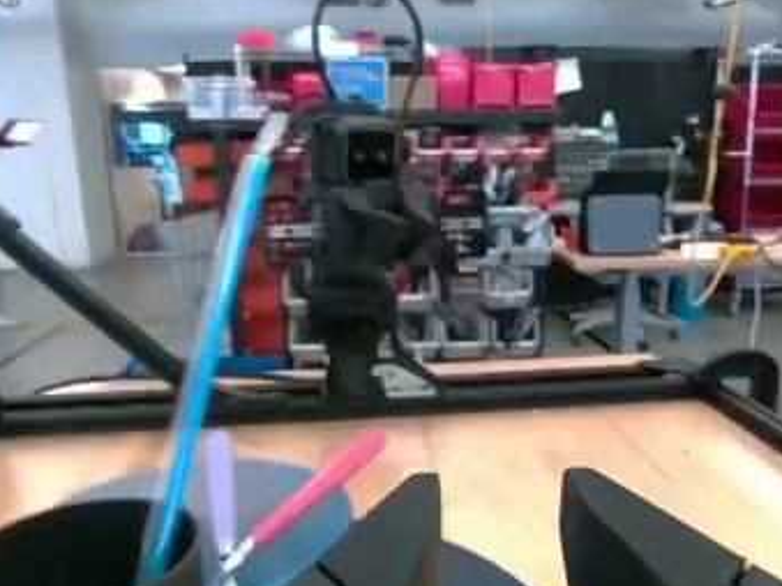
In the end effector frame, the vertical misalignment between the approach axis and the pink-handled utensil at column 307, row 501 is 16 centimetres down.
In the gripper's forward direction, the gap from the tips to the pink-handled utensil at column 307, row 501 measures 27 centimetres.
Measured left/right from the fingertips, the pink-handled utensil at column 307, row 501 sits 8 centimetres left.
